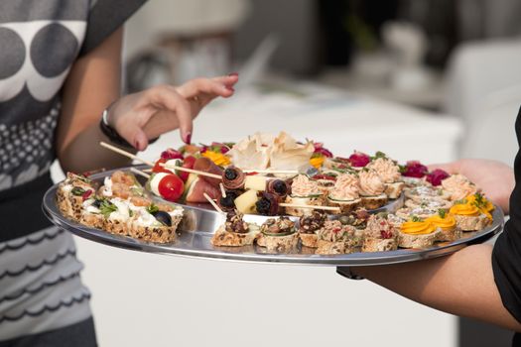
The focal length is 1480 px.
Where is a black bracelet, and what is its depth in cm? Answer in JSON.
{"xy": [115, 133], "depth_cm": 165.2}
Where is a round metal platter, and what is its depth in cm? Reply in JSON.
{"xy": [212, 220], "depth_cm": 139.8}
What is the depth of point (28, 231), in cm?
165.0
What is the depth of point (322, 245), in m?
1.324
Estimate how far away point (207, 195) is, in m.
1.451
